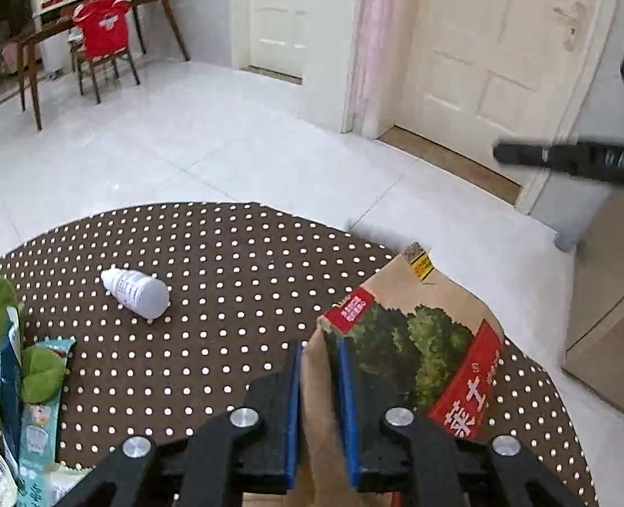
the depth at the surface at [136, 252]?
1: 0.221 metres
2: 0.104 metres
1
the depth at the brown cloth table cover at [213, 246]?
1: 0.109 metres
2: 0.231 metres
2
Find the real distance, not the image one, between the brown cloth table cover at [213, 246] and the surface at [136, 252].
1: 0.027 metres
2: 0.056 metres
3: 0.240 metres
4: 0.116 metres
2
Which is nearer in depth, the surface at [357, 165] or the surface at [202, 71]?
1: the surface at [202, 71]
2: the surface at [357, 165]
2
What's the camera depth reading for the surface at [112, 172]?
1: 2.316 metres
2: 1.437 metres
2
